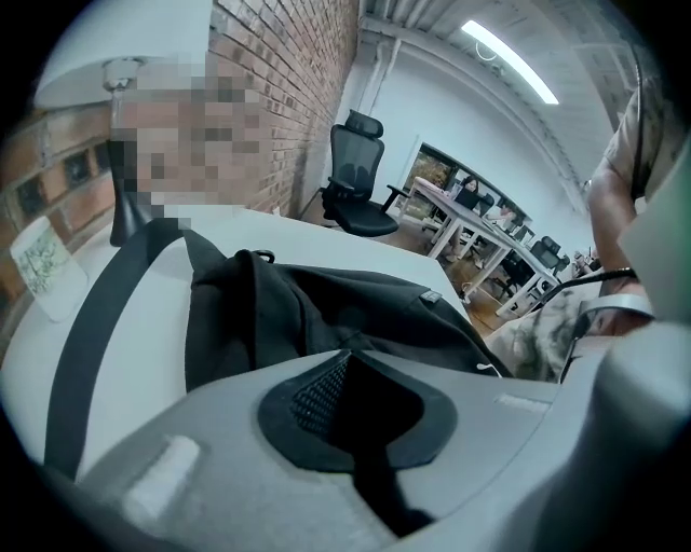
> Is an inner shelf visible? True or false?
false
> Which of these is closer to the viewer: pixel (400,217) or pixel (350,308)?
pixel (350,308)
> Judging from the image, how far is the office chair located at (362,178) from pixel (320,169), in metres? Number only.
1.13
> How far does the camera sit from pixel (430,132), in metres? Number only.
1.87
